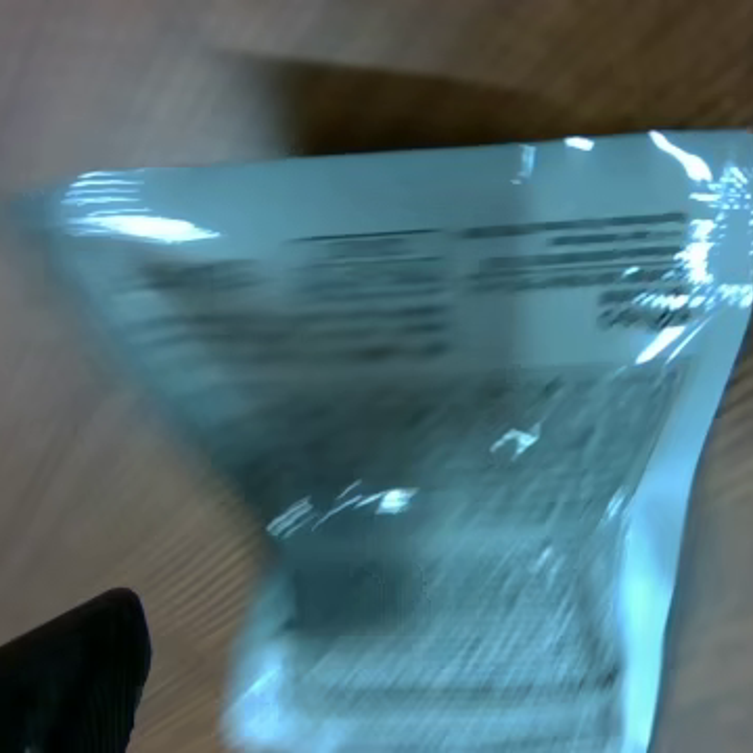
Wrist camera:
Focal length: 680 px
(1) need to line up on the printed plastic packet, how much each way
Use cm. Return JSON. Use signs: + is right and up.
Solution: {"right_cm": -0.6, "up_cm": 4.1}
(2) How far is it, along the gripper's heading, from the fingertips to the printed plastic packet (cm)? Return JSON.
Solution: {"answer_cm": 0.8}
